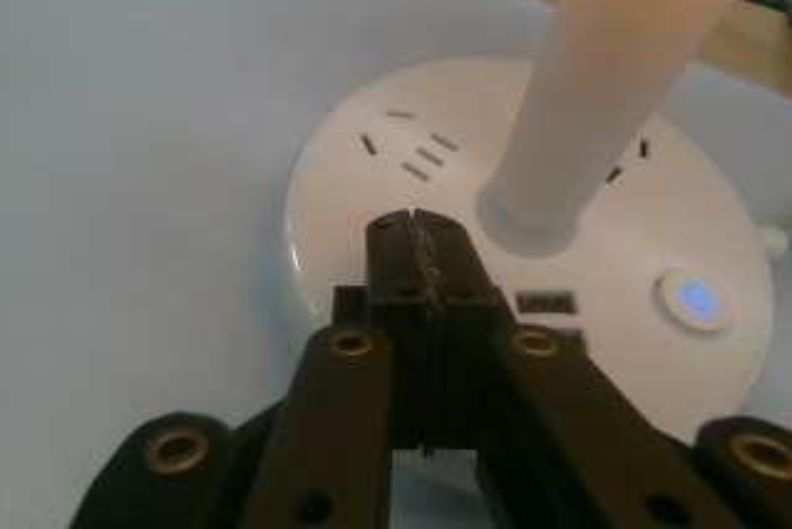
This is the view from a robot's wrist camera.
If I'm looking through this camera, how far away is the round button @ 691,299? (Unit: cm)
It's about 12 cm away.
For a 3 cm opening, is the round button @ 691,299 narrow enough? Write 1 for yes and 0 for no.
1
